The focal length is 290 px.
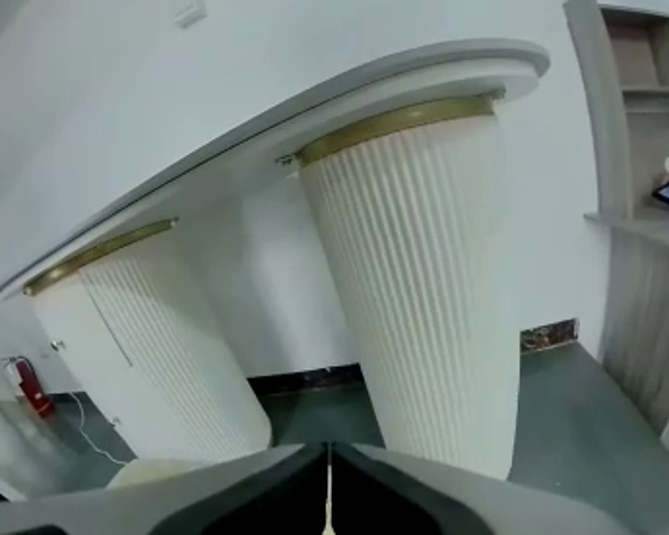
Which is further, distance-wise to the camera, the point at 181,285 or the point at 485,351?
the point at 181,285

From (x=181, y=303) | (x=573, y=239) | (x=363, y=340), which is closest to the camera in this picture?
(x=363, y=340)

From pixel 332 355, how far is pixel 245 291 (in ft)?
1.216

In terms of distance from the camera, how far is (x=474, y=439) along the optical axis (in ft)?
1.310

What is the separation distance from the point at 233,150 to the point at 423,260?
0.769ft

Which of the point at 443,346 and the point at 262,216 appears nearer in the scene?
the point at 443,346

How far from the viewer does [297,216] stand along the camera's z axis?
0.851 m

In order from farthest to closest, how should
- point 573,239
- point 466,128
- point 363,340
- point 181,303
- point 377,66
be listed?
point 573,239 → point 181,303 → point 363,340 → point 466,128 → point 377,66

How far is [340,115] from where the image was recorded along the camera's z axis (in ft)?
0.799

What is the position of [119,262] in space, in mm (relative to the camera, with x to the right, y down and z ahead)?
(-430, -18, 510)

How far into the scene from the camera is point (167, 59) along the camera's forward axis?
2.442 ft

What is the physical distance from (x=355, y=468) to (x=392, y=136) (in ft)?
0.924

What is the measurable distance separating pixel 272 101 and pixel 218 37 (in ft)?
0.883

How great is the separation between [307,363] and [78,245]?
805 millimetres

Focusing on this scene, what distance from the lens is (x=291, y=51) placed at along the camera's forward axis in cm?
70.6

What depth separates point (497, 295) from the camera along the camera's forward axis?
1.090ft

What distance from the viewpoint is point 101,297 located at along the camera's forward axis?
1.591ft

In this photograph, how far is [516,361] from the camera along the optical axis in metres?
0.388

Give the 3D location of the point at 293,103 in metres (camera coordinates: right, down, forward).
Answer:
(-0.034, -0.142, 0.237)

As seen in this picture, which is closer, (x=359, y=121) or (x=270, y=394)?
(x=359, y=121)

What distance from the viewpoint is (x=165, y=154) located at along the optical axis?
2.758 ft

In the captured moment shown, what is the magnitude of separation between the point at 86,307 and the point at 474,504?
670 mm

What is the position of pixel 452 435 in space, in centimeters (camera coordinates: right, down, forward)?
(19.1, 26.4, 40.6)
